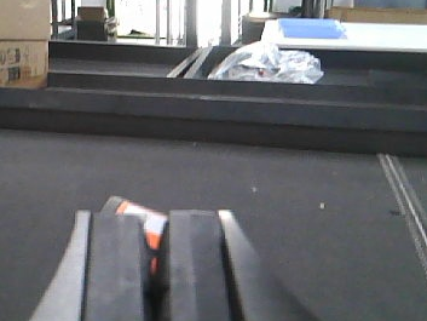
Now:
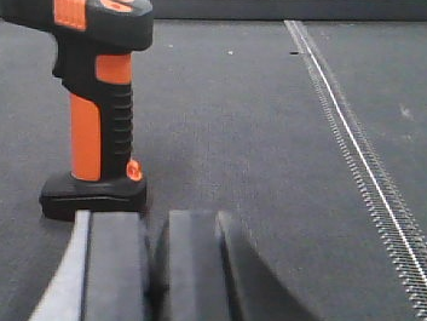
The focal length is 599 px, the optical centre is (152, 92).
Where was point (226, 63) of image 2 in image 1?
[319, 223]
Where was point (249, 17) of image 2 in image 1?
[338, 149]
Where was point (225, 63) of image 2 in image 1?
[317, 223]
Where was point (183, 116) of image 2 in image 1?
hidden
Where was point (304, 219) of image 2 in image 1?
out of view
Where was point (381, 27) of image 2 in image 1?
out of view
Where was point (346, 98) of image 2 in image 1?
out of view
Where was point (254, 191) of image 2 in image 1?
out of view
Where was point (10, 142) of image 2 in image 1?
out of view
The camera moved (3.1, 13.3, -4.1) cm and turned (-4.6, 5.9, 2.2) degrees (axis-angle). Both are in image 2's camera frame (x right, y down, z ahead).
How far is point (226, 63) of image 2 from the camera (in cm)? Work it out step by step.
Match in image 1: (319, 223)
Lens distortion: small
Without the rotation = (319, 223) rotated by (4.6, -5.9, -2.2) degrees = (256, 166)
Shift in y = 166 − 63 = 103 px
Pixels from centre = 166 − 92 = 74 px
Depth = (focal length × move down − pixels from centre × move ahead) ÷ shift = (599 × 13.3 − 74 × (-4.1)) ÷ 103 = (7966.7 − (-303.4)) ÷ 103 = 8270.1 ÷ 103 = 80.3 cm
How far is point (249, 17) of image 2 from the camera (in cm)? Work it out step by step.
Match in image 1: (338, 149)
Lens distortion: small
Without the rotation = (338, 149) rotated by (4.6, -5.9, -2.2) degrees = (273, 94)
Shift in y = 94 − 17 = 77 px
Pixels from centre = 94 − 92 = 2 px
Depth = (focal length × move down − pixels from centre × move ahead) ÷ shift = (599 × 13.3 − 2 × (-4.1)) ÷ 77 = (7966.7 − (-8.2)) ÷ 77 = 7974.9 ÷ 77 = 103.6 cm
